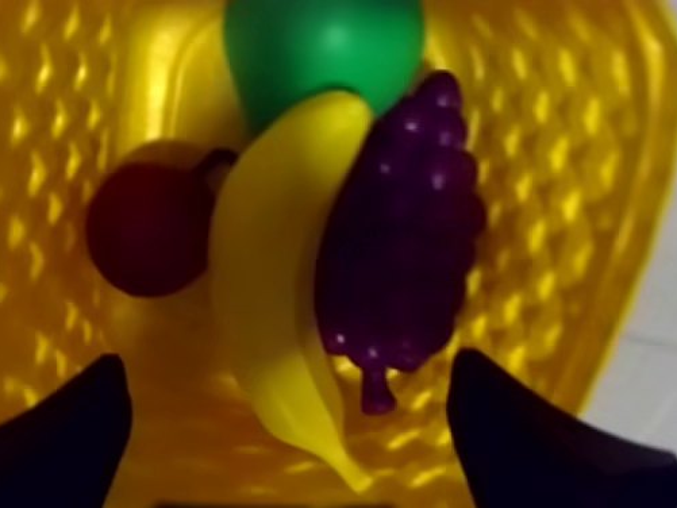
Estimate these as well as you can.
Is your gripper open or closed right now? My gripper is open, with its two dark fingers spread well apart.
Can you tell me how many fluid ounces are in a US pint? There are 16 US fluid ounces in a US pint.
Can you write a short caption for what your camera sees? Colourful toy fruit rests in a yellow basket beneath a robot's gripper.
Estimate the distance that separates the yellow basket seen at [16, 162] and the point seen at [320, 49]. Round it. 8 cm
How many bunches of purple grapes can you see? Just one
